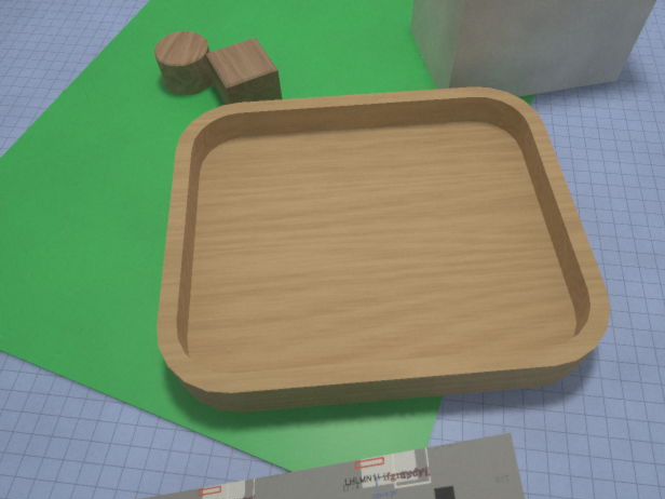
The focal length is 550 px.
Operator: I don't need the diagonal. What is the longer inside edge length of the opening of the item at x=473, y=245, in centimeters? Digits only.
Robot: 17.1
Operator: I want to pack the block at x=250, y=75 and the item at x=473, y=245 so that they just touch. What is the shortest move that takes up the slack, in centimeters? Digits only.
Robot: 1.5
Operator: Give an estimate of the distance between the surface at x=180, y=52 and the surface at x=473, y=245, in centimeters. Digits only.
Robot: 20.1
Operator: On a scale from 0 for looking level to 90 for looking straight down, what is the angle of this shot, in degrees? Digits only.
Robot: 57
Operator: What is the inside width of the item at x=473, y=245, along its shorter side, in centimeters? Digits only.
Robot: 14.3
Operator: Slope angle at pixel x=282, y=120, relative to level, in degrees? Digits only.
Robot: 90
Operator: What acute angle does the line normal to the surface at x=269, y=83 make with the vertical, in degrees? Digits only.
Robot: 90
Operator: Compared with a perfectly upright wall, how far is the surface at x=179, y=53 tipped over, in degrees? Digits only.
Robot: 90
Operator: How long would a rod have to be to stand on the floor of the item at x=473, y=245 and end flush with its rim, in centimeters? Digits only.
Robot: 1.7
